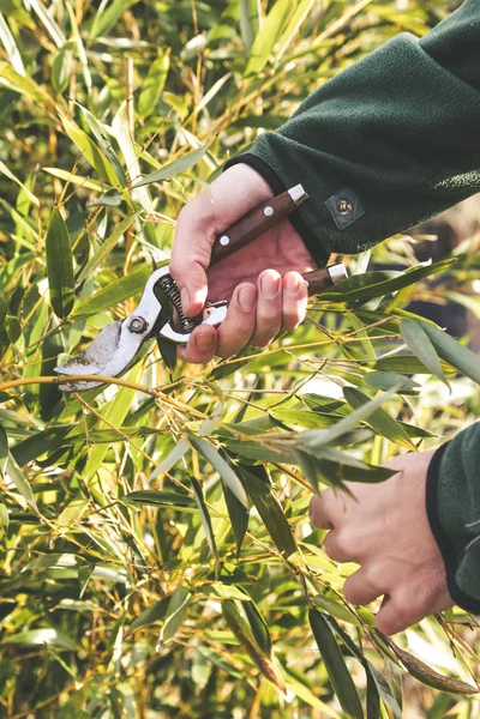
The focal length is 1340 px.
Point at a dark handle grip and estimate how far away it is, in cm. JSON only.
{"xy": [253, 225], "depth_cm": 92.7}
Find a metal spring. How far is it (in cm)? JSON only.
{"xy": [177, 302], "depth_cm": 90.0}
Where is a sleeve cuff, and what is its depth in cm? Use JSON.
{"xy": [294, 215], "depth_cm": 95.7}
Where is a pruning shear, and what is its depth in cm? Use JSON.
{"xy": [168, 300], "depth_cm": 90.0}
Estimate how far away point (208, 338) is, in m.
0.887
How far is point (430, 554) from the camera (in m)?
0.789
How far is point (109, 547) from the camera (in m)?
0.960
